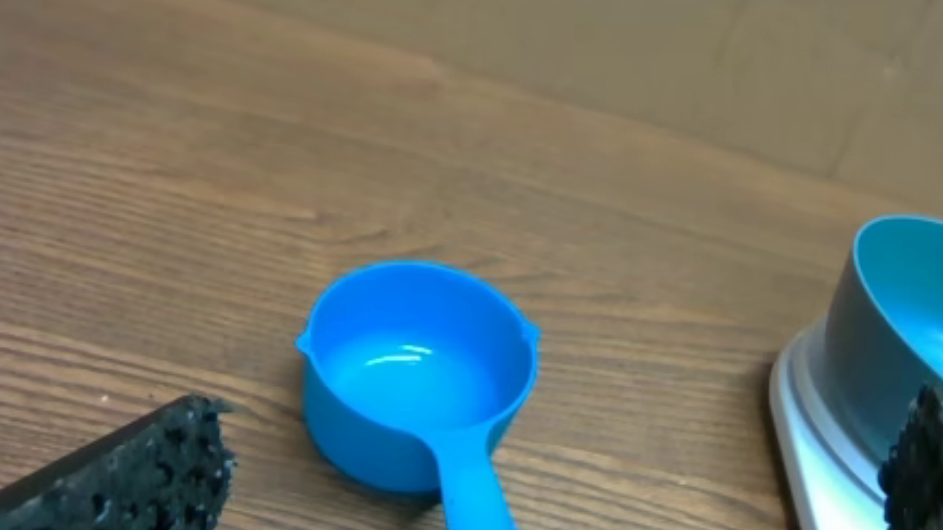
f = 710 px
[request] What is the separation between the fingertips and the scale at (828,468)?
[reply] 263 mm
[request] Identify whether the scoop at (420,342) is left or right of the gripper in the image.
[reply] left
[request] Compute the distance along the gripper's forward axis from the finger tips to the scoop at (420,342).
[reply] 177 mm
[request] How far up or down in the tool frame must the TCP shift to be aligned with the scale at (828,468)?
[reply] 178 mm down
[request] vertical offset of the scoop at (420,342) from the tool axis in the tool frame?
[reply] 124 mm down
